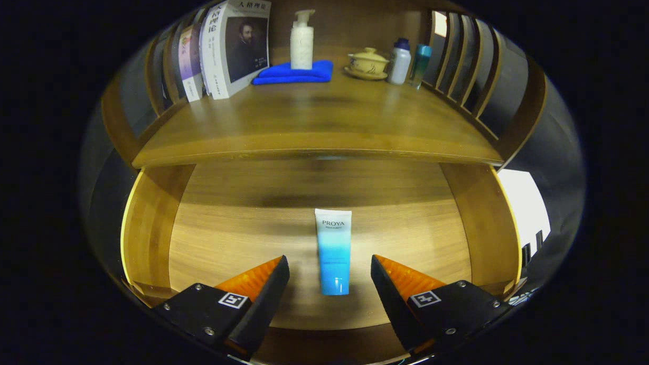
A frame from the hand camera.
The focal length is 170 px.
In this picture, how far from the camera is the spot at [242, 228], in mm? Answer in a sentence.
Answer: In this image, the depth of the spot at [242, 228] is roughly 214 millimeters.
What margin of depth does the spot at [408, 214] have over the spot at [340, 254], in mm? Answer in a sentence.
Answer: The spot at [408, 214] sits deeper in the scene than the spot at [340, 254], by 52 millimeters.
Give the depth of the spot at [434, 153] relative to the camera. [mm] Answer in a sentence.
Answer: Seen from the camera, the spot at [434, 153] lies at a depth of 142 millimeters.
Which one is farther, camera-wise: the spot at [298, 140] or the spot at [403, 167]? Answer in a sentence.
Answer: For the spot at [298, 140] versus the spot at [403, 167], the deeper object is the spot at [403, 167].
